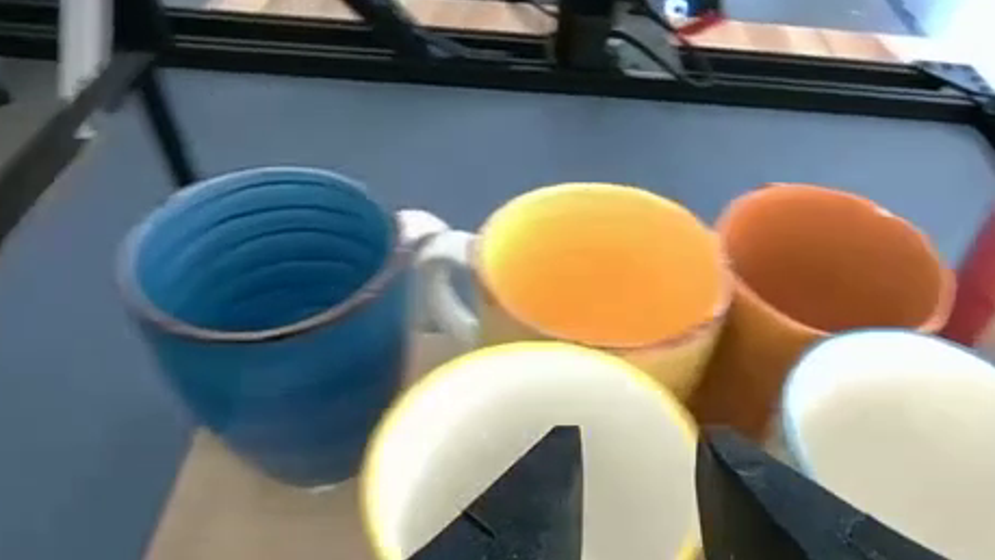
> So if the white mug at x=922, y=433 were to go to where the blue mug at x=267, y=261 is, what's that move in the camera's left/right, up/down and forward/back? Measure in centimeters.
Left by 22.1 cm, up by 5.7 cm, forward by 5.0 cm
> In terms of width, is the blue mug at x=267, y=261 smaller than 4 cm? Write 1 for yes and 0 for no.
0
